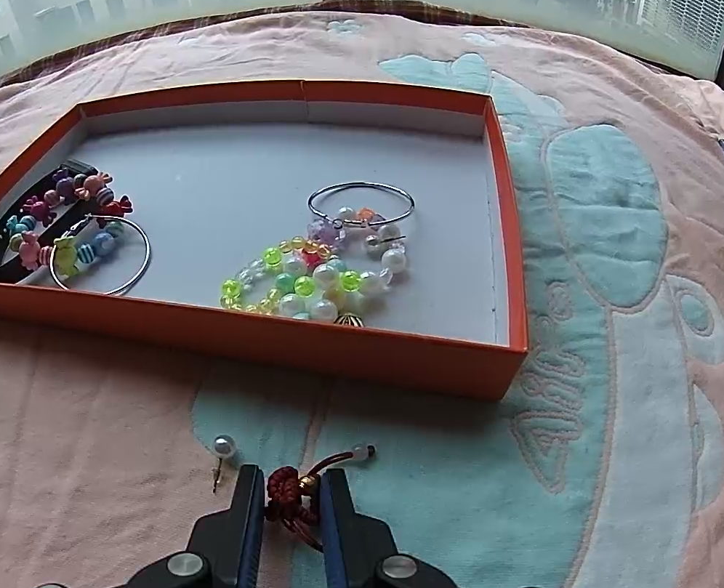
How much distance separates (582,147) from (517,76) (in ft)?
0.429

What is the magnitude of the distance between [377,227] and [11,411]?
0.175 meters

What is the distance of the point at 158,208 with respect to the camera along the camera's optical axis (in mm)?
220

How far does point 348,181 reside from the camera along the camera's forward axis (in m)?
0.230

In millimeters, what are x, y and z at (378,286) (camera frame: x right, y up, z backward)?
(6, 3, -171)

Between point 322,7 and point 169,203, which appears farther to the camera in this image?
point 322,7

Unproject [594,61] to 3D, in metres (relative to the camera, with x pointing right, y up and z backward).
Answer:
(0.268, 0.266, -0.405)

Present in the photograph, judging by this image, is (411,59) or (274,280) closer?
(274,280)

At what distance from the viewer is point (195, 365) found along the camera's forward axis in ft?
0.506

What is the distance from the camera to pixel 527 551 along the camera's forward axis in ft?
0.368

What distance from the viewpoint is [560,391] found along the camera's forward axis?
151 mm

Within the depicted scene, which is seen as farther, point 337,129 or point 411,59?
point 411,59

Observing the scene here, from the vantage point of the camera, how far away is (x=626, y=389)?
15.1 cm

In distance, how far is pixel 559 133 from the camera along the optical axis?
0.945ft

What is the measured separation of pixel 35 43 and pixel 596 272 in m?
0.775

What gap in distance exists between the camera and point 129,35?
0.492 m

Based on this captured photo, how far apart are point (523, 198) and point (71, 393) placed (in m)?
0.234

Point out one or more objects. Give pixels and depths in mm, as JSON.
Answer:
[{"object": "pearl earring", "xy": [223, 448], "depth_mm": 129}, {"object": "red knot charm", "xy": [290, 496], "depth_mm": 116}]
